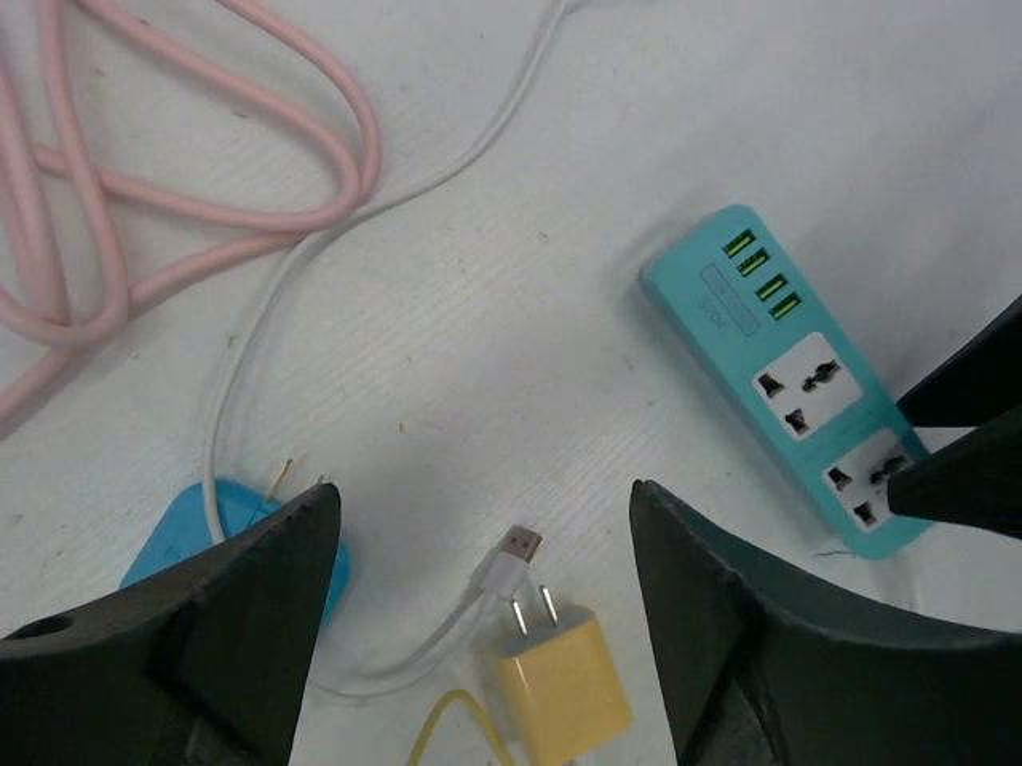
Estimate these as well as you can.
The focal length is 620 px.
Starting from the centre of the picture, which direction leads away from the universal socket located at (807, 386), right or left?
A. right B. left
B.
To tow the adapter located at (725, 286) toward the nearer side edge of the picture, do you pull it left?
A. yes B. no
B.
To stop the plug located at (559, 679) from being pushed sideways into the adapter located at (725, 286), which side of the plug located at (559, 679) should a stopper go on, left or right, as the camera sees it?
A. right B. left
A.
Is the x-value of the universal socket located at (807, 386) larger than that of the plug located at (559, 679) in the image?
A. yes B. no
A.
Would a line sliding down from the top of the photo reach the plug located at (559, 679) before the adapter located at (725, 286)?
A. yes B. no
B.
